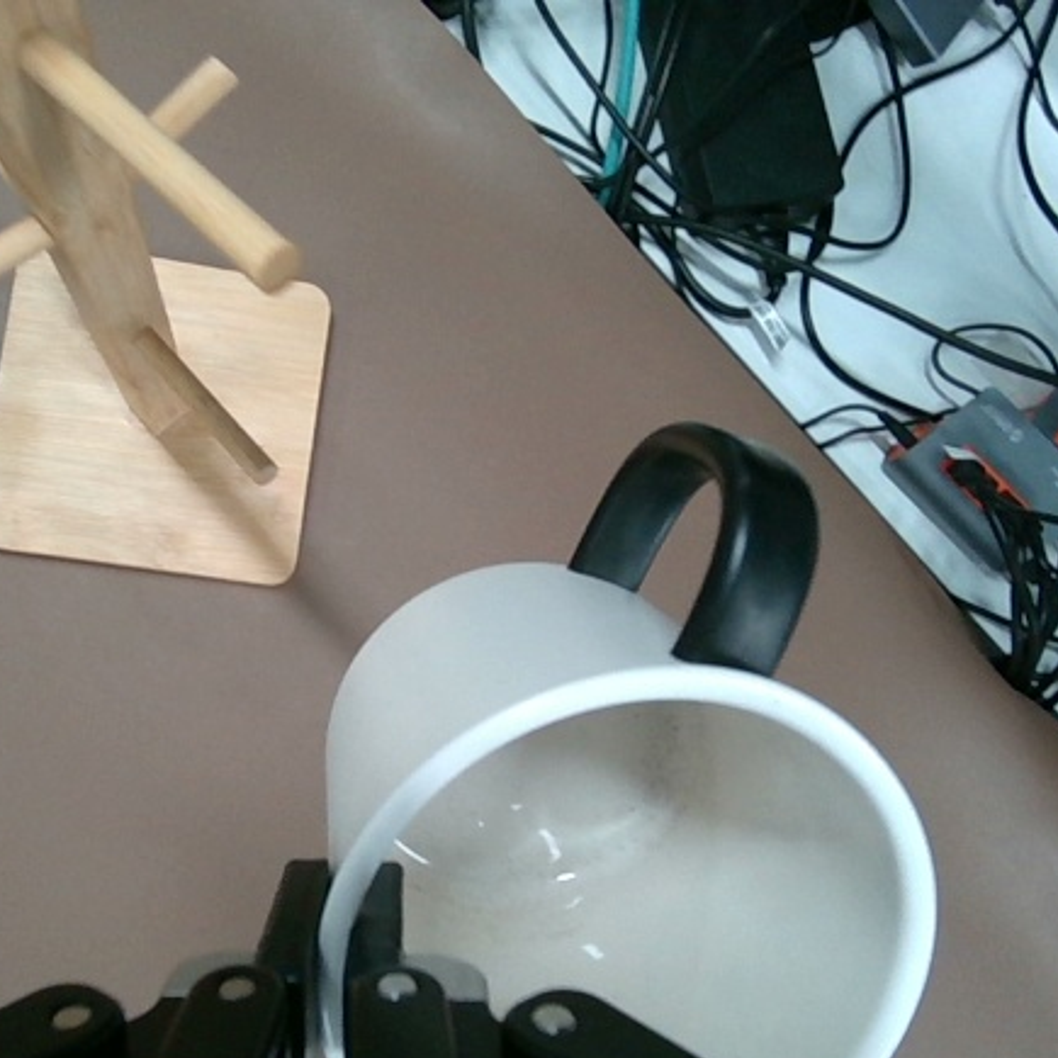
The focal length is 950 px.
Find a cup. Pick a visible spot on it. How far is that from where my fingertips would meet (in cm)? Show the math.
Where the fingertips would meet: pixel (340, 950), depth ≈ 16.4 cm
Cup: pixel (621, 815), depth ≈ 22.1 cm
Forward = object depth - fingertip depth = 22.1 - 16.4 = 5.7 cm
Right of the fingertips ≈ 6.3 cm
Down from the fingertips ≈ -1.0 cm
Total distance = sqrt(forward^2 + right^2 + down^2) = sqrt(5.7^2 + 6.3^2 + (-1.0)^2) = 8.6 cm
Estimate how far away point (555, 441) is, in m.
0.518
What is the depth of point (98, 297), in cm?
30.7
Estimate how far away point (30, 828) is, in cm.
46.4
